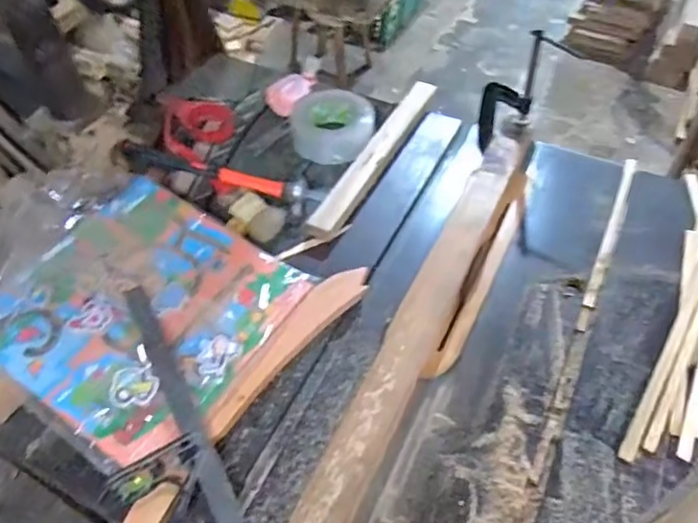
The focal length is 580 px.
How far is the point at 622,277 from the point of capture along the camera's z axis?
29.87 inches

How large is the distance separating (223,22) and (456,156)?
1.903 metres

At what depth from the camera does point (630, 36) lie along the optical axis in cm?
252.7

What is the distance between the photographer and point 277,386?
671mm

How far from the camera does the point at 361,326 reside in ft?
2.373

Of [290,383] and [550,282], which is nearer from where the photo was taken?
[290,383]

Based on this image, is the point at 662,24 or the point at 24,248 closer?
the point at 24,248

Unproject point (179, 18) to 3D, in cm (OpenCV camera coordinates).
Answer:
(-30.1, -43.2, 102.2)

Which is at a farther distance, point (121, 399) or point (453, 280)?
point (453, 280)

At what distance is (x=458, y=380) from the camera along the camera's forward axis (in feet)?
2.203

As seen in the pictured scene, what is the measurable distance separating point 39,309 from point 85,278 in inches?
2.46

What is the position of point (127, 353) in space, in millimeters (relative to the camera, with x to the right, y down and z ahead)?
(-251, 104, 650)

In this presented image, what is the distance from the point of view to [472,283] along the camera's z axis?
75.1 cm

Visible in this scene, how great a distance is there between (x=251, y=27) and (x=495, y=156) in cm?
202.6

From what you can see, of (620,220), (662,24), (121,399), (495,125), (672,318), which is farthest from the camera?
(662,24)

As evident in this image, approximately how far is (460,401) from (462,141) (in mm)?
459

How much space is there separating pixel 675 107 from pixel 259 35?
1.759 metres

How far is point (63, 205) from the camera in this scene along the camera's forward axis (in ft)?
2.482

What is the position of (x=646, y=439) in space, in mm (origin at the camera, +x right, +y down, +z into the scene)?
(320, 191, 618)

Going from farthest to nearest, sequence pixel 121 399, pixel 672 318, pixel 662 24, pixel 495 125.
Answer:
pixel 662 24
pixel 495 125
pixel 672 318
pixel 121 399

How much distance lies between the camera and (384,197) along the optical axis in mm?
856

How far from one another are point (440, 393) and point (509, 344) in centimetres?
11.1

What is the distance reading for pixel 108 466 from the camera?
23.91 inches
